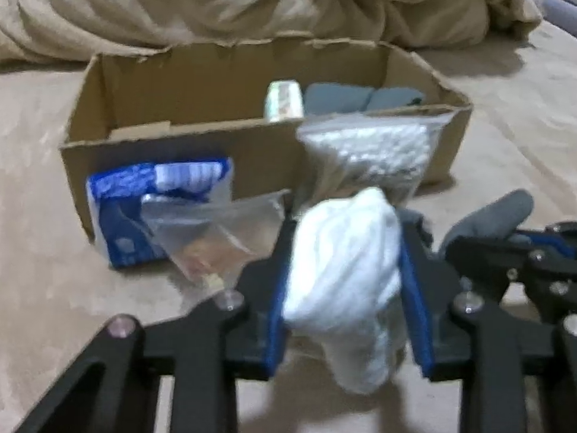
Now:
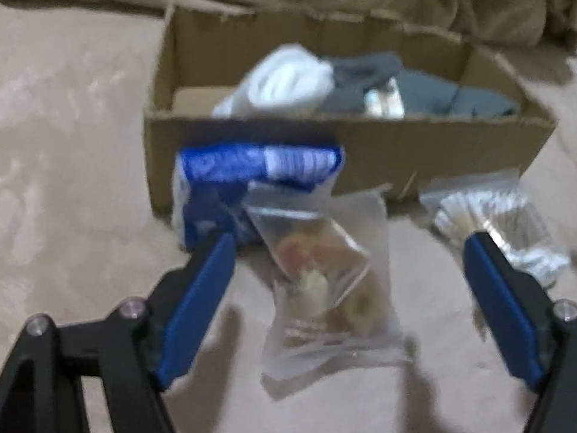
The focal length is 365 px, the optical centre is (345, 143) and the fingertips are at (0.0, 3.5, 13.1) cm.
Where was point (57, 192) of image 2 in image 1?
[10, 229]
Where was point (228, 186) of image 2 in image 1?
[126, 201]
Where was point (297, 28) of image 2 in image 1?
[210, 58]
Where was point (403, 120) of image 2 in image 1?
[284, 122]
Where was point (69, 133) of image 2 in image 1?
[21, 180]
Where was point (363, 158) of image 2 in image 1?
[262, 166]
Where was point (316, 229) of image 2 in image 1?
[205, 231]
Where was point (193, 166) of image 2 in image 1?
[98, 187]
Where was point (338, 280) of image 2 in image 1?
[230, 280]
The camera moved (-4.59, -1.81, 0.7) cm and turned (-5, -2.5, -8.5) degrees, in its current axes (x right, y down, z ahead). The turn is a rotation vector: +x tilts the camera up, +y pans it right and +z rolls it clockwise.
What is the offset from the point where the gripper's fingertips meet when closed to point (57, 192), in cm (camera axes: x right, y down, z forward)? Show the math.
Same point in image 1: (10, 229)
Lens distortion: large, but it has little effect on this depth
Without the rotation = (10, 229) rotated by (5, 2.5, 8.5) degrees = (35, 147)
Disparity in y = 147 − 192 = -45 px
Pixels from centre = 147 − 143 = 4 px
Depth = (focal length × move down − pixels from centre × move ahead) ÷ disparity = (365 × (-1.81) − 4 × 0.7) ÷ (-45) = (-660.65 − 2.8) ÷ (-45) = -663.45 ÷ (-45) = 14.7 cm
Right of the camera ≈ -15.2 cm
Down from the camera ≈ 2.6 cm
Offset = (right, down, depth) − fingertips = (-15.2, 2.6, 14.7) − (0.0, 3.5, 13.1) = (-15.2, -0.9, 1.6) cm
Between the fingers? no
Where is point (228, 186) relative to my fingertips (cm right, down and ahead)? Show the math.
Same point in image 1: (126, 201)
Lens distortion: too large to triangulate
Depth by eye ≈ 13.6 cm
Right of the camera ≈ -4.6 cm
Down from the camera ≈ 1.7 cm
Offset = (right, down, depth) − fingertips = (-4.6, 1.7, 13.6) − (0.0, 3.5, 13.1) = (-4.6, -1.8, 0.5) cm
Between the fingers? maybe
